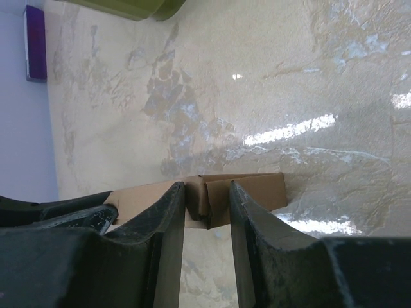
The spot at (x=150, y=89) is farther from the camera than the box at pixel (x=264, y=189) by 144 mm.
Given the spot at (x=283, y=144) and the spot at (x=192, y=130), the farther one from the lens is the spot at (x=192, y=130).
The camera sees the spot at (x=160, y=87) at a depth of 303 mm.
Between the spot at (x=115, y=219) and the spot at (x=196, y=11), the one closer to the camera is the spot at (x=115, y=219).
